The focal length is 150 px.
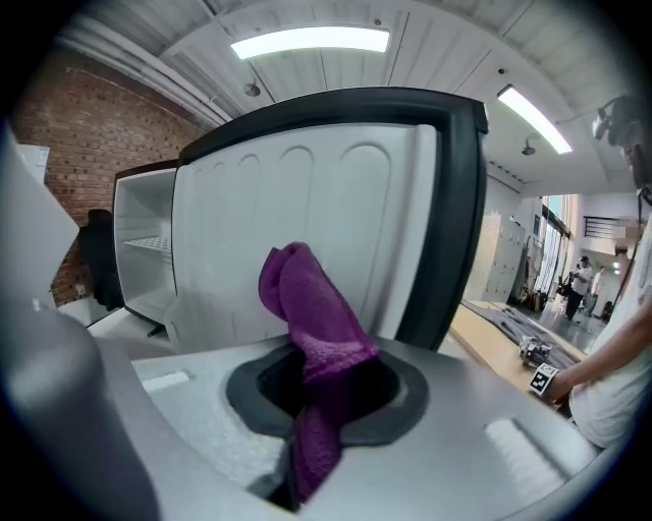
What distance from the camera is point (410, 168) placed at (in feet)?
0.27

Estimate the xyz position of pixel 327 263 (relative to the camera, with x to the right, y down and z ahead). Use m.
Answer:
(0.000, 0.003, 0.112)

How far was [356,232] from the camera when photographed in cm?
10.1

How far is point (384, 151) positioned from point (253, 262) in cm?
14.4

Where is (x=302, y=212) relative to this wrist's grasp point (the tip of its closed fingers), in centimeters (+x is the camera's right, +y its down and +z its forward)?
(-1.3, -8.9, 0.8)

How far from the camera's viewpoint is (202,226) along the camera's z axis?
0.553 feet

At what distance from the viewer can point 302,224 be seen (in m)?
0.12

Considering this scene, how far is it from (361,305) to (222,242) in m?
0.16

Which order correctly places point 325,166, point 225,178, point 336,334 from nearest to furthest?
point 336,334
point 325,166
point 225,178

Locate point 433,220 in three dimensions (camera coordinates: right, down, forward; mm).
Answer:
(62, -23, 79)

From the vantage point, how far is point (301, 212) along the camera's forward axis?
0.378 ft

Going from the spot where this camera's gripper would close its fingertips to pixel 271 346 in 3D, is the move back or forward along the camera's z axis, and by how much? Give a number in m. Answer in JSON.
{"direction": "back", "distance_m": 0.029}

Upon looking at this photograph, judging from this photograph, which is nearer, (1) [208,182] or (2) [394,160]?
(2) [394,160]

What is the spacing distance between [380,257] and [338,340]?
0.184 ft

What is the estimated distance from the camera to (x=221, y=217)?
0.15m

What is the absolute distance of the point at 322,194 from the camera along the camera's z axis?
0.351ft

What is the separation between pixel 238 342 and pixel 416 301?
0.21 m

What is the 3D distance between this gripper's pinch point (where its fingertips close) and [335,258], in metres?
0.05

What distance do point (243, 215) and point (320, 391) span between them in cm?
16.0

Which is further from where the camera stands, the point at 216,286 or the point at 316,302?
the point at 216,286

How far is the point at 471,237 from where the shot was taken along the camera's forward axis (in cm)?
7.3

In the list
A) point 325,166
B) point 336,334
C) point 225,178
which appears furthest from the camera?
point 225,178

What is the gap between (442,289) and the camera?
8.2 centimetres

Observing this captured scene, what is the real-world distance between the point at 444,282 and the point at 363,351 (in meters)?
0.06

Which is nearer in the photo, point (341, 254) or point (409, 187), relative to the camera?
point (409, 187)

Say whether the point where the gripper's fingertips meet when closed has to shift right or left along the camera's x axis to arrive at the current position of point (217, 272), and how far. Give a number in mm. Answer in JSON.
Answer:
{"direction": "left", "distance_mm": 130}

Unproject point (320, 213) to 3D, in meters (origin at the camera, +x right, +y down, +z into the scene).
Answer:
(-0.006, -0.033, 0.109)
